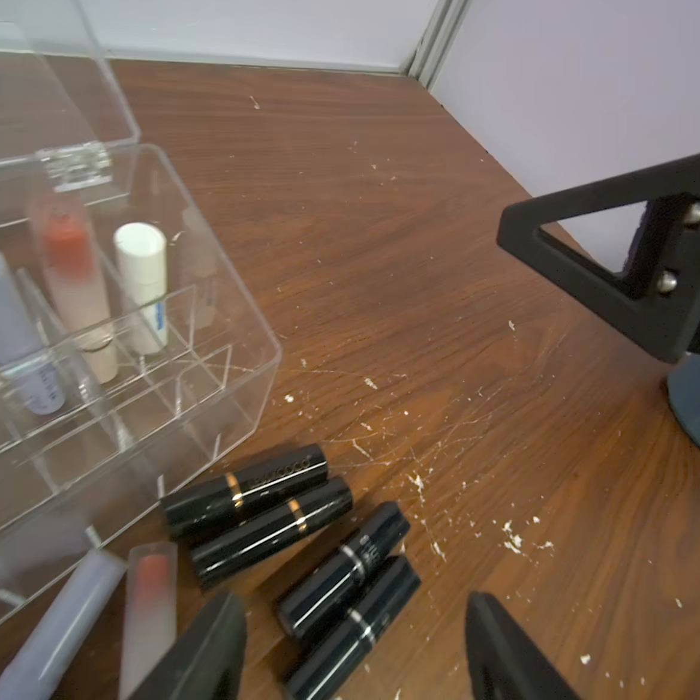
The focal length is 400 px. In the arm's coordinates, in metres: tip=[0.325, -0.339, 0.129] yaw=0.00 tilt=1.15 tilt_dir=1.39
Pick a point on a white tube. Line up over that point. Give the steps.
White tube: at (35, 671)
Where the gripper would land: (261, 647)
Error right in the picture ≈ -0.079 m
Error up in the picture ≈ -0.010 m
Picture right, in the arm's axes = (cos(yaw), sin(yaw)) = (cos(0.00), sin(0.00)) = (1.000, 0.000)
Picture up, in the arm's axes = (-sin(yaw), cos(yaw)) = (0.000, 1.000)
Move = error right × picture right + error up × picture up = -0.079 × (1.000, 0.000) + (-0.010) × (0.000, 1.000) = (-0.079, -0.010) m
Goal = tip + move = (0.325, -0.339) + (-0.079, -0.010) = (0.246, -0.349) m
Length of the move = √((-0.079)² + (-0.010)²) = 0.080 m
Lined up before moving (within 0.02 m)? 0.080 ≥ 0.02, so no
